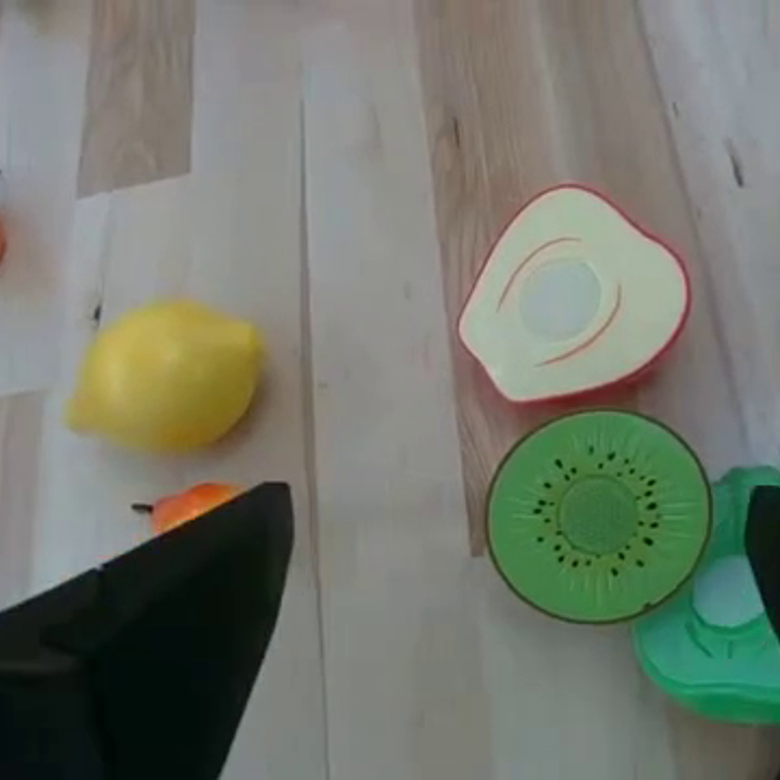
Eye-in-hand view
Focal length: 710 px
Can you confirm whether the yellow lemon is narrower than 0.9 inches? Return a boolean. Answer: False
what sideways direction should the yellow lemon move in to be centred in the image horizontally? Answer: Right
